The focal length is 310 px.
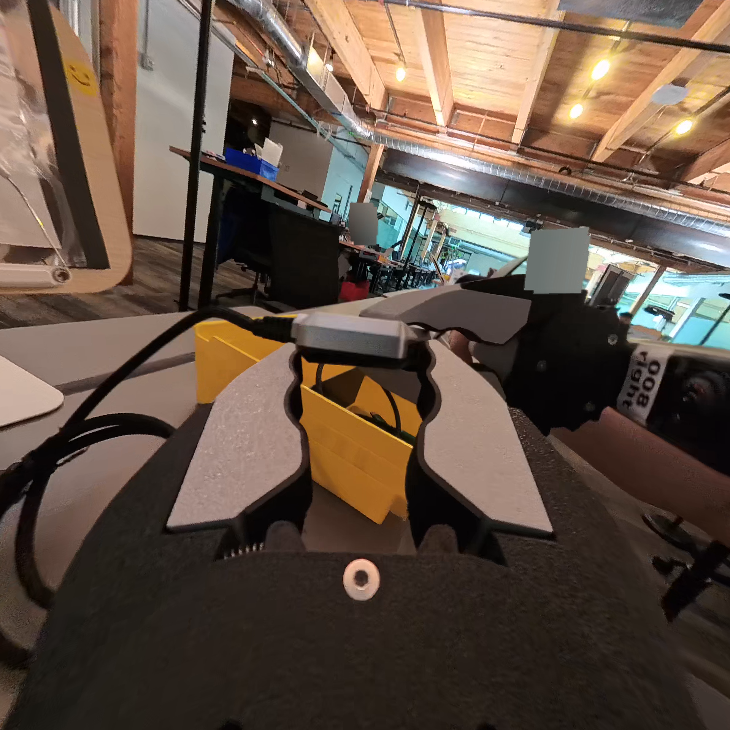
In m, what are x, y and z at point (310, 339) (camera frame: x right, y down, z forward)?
(-0.020, -0.009, 0.110)

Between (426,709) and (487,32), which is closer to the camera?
(426,709)

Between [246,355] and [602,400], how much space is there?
0.29 m

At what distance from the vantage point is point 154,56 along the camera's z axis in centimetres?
375.4

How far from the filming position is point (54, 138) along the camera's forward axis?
0.835 ft

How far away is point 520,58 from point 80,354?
5370 millimetres

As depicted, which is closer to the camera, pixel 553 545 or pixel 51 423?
pixel 553 545

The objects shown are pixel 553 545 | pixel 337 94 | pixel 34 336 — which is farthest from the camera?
pixel 337 94

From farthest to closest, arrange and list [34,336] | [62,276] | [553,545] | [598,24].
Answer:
[598,24], [34,336], [62,276], [553,545]

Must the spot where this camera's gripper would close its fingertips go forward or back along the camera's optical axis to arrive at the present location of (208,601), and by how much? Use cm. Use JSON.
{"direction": "back", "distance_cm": 9.7}

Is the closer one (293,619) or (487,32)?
(293,619)

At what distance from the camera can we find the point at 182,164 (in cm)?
453.6

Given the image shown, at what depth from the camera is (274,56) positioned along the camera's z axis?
4.13m

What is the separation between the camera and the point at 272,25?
10.720 feet

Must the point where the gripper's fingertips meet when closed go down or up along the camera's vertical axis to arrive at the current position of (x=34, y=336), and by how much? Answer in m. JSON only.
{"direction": "up", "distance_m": 0.028}

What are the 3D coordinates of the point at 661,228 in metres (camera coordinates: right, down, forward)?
(4.720, -2.174, 4.872)

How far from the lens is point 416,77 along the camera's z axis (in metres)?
4.72

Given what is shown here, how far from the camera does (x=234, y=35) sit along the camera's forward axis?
4410mm

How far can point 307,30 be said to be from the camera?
14.244 ft

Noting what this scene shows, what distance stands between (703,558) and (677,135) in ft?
18.75

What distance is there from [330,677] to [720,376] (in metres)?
0.16

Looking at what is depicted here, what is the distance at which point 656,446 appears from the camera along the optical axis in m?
0.24

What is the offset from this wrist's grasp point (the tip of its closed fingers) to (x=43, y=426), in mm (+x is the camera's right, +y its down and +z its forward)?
(-293, 65, 137)

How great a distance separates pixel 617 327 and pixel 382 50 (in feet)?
20.20

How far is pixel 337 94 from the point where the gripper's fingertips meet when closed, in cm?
607.9

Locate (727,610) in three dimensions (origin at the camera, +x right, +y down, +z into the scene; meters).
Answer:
(1.686, 1.141, 1.424)

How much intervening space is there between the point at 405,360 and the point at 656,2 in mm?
2919
